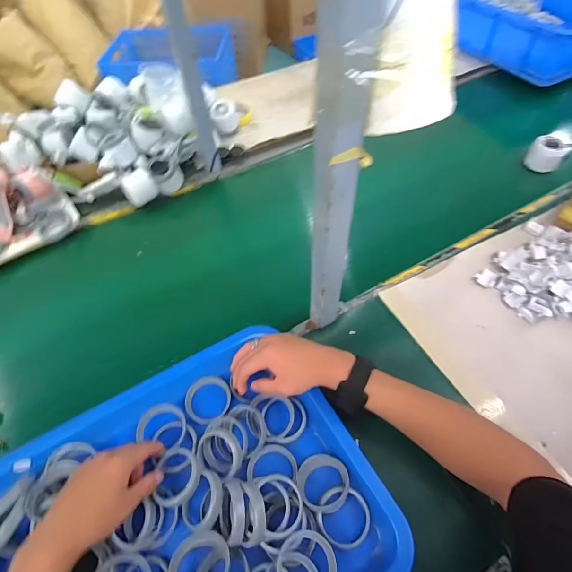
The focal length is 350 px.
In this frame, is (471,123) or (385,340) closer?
(385,340)

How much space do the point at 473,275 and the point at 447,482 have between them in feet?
1.036

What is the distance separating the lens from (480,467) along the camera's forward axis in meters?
0.358

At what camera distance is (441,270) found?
58.9 cm

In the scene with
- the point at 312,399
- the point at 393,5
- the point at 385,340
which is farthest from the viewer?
the point at 385,340

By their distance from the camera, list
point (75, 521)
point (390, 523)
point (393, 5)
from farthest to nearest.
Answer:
point (390, 523), point (75, 521), point (393, 5)

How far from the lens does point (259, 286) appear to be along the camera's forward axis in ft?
2.411

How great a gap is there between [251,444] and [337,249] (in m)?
0.259

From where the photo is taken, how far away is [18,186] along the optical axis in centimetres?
67.7

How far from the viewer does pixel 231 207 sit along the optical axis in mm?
748

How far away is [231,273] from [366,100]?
494 millimetres

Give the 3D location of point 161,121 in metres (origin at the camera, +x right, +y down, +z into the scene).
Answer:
(-0.246, -0.325, 0.700)

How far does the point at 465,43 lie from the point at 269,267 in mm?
914

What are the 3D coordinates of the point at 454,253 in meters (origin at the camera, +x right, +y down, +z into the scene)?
(0.293, -0.056, 0.617)

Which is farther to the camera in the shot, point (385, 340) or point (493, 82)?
point (493, 82)

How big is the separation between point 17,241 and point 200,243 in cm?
33.6

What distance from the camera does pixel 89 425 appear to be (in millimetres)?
443

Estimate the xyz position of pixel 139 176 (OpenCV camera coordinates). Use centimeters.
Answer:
(-27.7, -20.8, 66.9)

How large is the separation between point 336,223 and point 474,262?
35.8 centimetres

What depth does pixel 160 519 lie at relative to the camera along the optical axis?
0.394 metres

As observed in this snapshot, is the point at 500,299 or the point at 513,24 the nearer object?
the point at 500,299

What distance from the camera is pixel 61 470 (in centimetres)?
41.7

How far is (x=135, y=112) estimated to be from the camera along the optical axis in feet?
2.365
